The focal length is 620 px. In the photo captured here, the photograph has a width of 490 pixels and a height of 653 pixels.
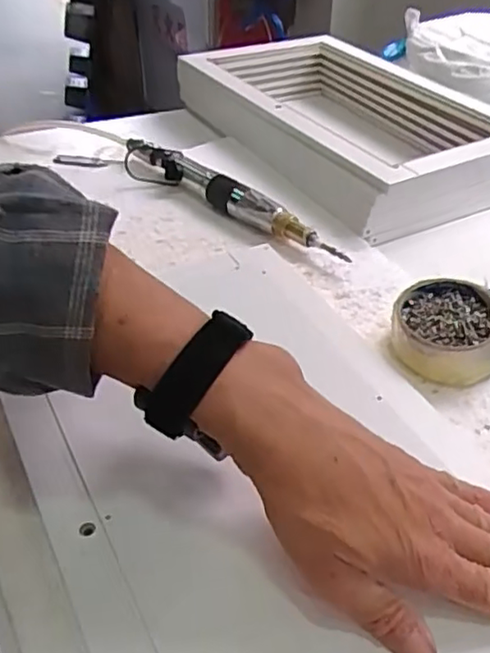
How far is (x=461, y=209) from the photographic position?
67.9 cm

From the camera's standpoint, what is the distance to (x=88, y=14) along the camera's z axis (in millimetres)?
2604

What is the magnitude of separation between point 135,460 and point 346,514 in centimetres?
15.2

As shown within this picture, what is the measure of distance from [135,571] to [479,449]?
0.779ft

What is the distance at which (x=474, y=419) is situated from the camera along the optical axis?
1.431 ft

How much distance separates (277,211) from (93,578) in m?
0.375

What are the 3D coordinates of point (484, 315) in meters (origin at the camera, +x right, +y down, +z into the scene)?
(0.185, -0.009, 0.470)

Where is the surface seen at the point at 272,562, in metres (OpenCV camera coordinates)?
(0.015, 0.128, 0.335)

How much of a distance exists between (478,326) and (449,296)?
4.1 centimetres

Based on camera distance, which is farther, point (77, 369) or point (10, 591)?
point (10, 591)

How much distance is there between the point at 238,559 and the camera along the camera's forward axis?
33.8 centimetres

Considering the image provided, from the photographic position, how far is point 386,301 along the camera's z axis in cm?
54.3

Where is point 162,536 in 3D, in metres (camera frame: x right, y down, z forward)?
(-0.046, 0.117, 0.351)

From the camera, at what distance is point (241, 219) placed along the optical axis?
0.632 metres

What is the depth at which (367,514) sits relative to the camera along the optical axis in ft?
0.957

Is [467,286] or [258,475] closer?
[258,475]

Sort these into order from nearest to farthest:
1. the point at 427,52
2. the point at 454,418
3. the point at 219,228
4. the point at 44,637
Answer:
the point at 44,637 < the point at 454,418 < the point at 219,228 < the point at 427,52

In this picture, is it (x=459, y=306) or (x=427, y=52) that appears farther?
(x=427, y=52)

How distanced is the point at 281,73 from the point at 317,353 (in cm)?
60.2

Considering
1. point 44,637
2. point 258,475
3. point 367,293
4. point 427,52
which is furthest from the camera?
point 427,52

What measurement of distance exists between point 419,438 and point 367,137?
594 mm

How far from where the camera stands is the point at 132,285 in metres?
0.313

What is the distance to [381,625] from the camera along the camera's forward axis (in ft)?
0.965
